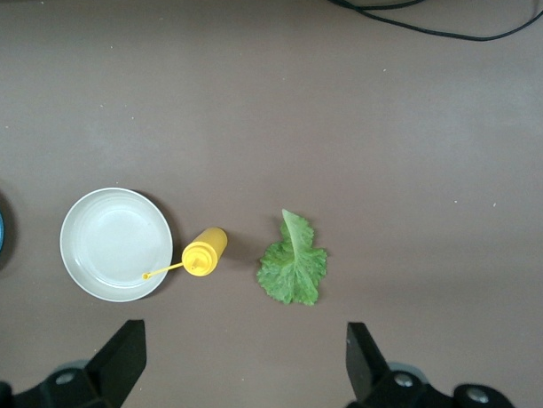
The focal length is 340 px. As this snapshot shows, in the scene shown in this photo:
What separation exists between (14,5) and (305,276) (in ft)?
2.208

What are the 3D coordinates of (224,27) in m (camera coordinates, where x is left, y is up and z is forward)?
(0.077, 0.293, 0.567)

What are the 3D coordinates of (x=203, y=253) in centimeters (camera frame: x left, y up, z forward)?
(8.8, -6.5, 44.7)

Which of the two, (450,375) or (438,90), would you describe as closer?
(438,90)

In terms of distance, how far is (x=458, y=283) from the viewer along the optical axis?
0.586m

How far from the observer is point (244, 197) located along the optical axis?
592mm

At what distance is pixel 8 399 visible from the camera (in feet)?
0.333

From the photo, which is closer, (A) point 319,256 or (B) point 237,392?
(A) point 319,256

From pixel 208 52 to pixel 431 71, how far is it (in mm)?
370

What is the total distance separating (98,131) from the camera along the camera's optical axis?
0.595 m

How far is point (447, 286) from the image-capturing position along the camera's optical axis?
0.587 meters

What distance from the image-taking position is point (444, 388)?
0.603m

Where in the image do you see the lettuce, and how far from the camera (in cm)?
[293, 262], 57.6 cm

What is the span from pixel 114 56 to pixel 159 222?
29.2 cm

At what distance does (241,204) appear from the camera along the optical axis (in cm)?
59.3

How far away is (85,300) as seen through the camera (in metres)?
0.623

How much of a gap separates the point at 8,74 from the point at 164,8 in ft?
0.977
